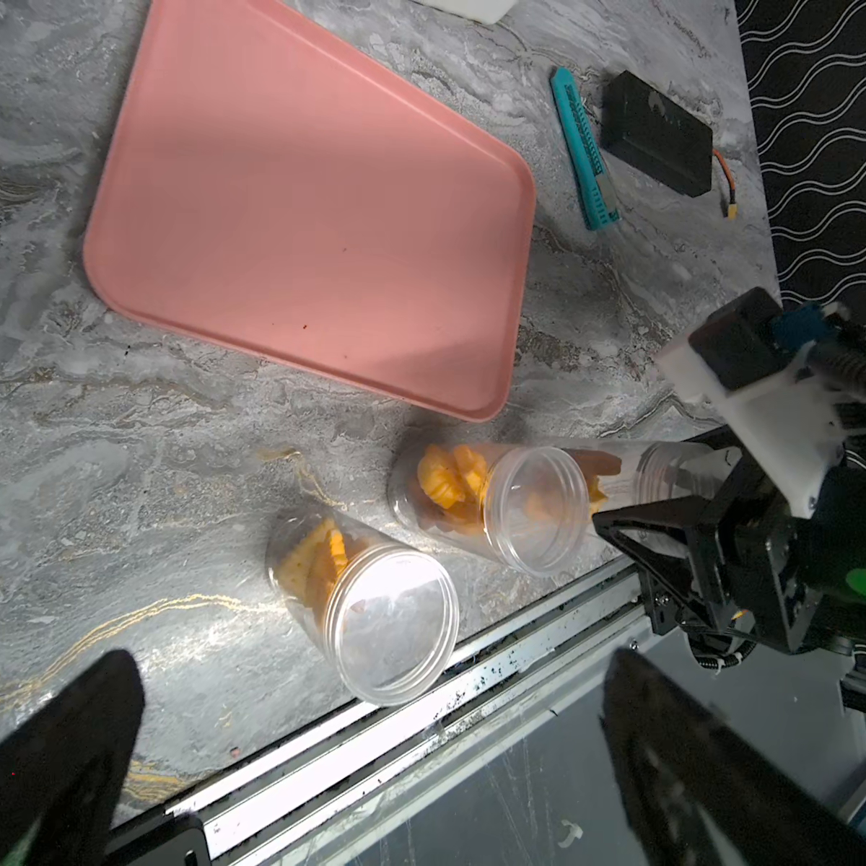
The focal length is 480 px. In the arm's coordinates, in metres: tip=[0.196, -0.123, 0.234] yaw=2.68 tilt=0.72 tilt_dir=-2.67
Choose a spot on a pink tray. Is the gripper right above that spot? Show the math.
Pink tray: at (315, 218)
Going straight down, the gripper lands at: (204, 534)
Offset right in the picture ≈ 0.066 m
Offset up in the picture ≈ 0.194 m
Picture right, in the arm's axes = (cos(yaw), sin(yaw)) = (cos(2.68), sin(2.68)) = (-0.895, 0.445)
Picture up, in the arm's axes = (-sin(yaw), cos(yaw)) = (-0.445, -0.895)
Move = offset right × picture right + offset up × picture up = 0.066 × (-0.895, 0.445) + 0.194 × (-0.445, -0.895) = (-0.145, -0.144) m
Goal = tip + move = (0.196, -0.123) + (-0.145, -0.144) = (0.051, -0.267) m
Distance to move = √((-0.145)² + (-0.144)²) = 0.204 m
Lined up (within 0.02 m)? 0.204 ≥ 0.02, so no
